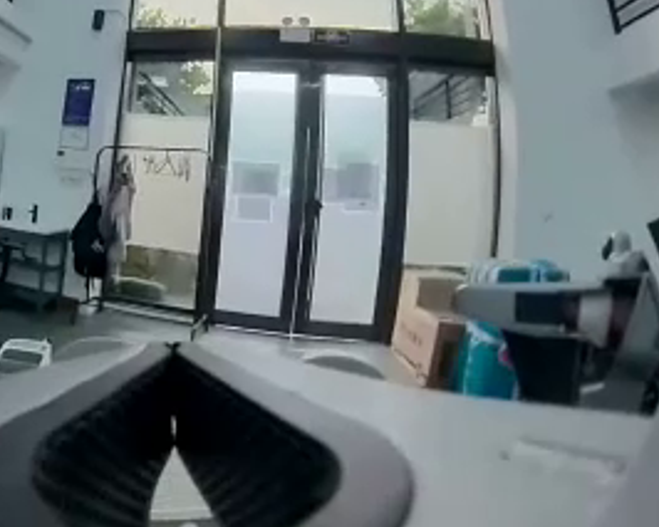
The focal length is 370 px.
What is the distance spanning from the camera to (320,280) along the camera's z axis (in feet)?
10.749

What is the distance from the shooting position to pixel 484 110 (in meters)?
3.311

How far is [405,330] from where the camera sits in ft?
10.293

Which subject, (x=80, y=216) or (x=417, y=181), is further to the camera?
(x=417, y=181)

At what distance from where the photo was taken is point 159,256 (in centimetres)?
300.2

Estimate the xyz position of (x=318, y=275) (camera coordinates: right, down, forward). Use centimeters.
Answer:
(-9.0, 10.2, 326.5)

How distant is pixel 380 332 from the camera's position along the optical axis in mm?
3433

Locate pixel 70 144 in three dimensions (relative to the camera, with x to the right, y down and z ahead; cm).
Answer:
(-207.3, -91.7, 244.8)

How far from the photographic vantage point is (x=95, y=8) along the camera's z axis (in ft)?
7.451

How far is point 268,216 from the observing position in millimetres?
3110

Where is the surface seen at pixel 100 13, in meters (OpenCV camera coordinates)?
(-1.796, -2.105, 2.255)

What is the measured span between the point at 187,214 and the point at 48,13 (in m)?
2.342

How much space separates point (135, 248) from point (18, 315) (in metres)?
1.134

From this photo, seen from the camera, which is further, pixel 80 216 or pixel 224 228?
pixel 224 228

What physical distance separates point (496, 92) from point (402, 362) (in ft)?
7.692

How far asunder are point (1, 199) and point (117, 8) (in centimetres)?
209.3

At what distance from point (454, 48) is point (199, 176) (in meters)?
2.491

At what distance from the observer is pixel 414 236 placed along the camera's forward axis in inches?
132.00

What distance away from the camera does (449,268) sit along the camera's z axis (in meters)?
3.456

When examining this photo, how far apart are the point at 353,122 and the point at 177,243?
1.801 meters
